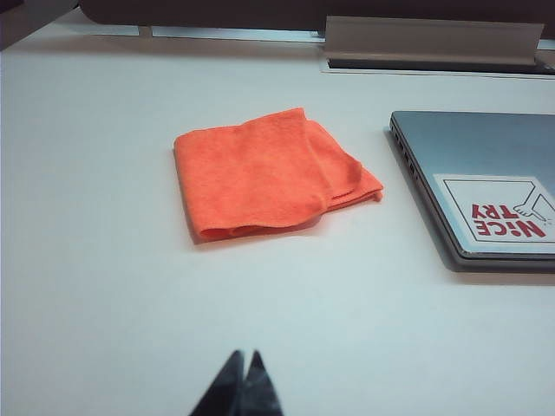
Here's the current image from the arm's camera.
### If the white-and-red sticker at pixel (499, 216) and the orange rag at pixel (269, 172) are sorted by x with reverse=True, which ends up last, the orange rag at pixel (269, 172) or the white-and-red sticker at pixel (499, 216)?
the orange rag

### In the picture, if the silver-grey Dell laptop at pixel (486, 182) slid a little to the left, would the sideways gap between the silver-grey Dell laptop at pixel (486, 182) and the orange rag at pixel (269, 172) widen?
no

